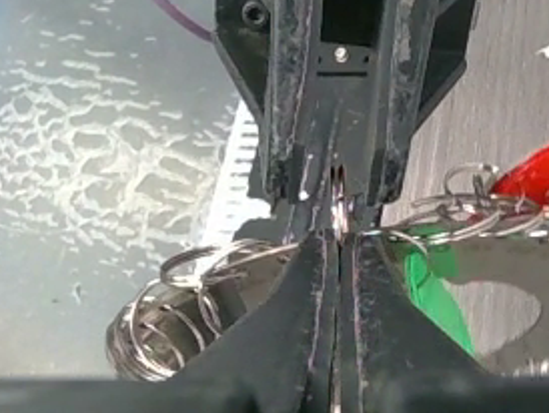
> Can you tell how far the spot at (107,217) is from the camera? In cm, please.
62.3 cm
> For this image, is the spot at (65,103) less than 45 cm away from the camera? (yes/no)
No
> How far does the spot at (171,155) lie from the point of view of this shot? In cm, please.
62.0 cm
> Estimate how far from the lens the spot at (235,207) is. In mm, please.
577 mm
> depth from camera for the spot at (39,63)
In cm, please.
72.6 cm
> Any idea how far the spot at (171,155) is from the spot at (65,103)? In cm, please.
13.2 cm
